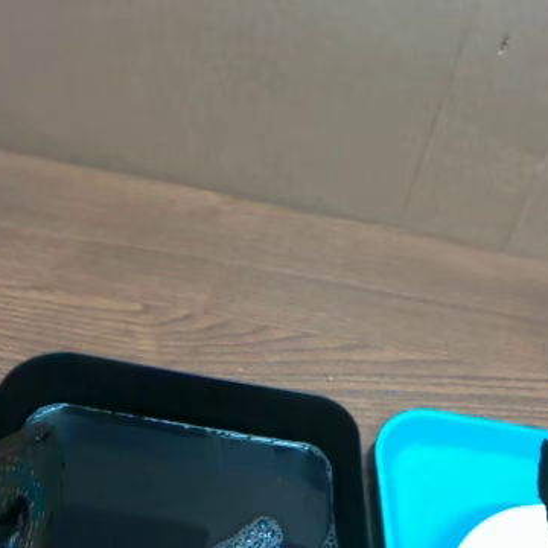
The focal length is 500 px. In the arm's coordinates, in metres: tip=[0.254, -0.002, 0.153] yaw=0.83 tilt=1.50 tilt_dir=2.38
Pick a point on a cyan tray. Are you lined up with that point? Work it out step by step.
Cyan tray: at (454, 455)
Going straight down, the gripper lands: below the image
Offset right in the image ≈ 0.141 m
Offset up in the image ≈ 0.154 m
Image right, in the arm's axes = (cos(yaw), sin(yaw)) = (cos(0.83), sin(0.83)) = (0.675, 0.738)
Image up, in the arm's axes = (-sin(yaw), cos(yaw)) = (-0.738, 0.675)
Move = offset right × image right + offset up × image up = 0.141 × (0.675, 0.738) + 0.154 × (-0.738, 0.675) = (-0.018, 0.208) m
Goal = tip + move = (0.254, -0.002) + (-0.018, 0.208) = (0.236, 0.206) m
Distance to move = √((-0.018)² + 0.208²) = 0.209 m
Lined up (within 0.02 m)? 0.209 ≥ 0.02, so no
